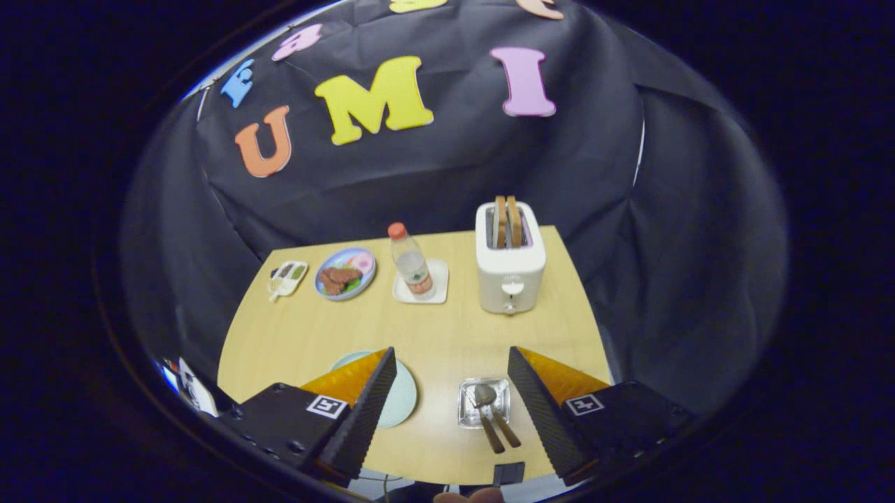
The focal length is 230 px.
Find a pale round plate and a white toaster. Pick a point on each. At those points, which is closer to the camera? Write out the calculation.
Pale round plate: at (399, 406), depth ≈ 31.7 cm
White toaster: at (511, 266), depth ≈ 35.4 cm
Depths: 31.7 < 35.4
Closer: pale round plate
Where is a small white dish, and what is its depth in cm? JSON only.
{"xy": [436, 264], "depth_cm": 59.4}
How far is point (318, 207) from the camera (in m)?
0.742
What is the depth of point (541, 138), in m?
0.557
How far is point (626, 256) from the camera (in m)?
0.662
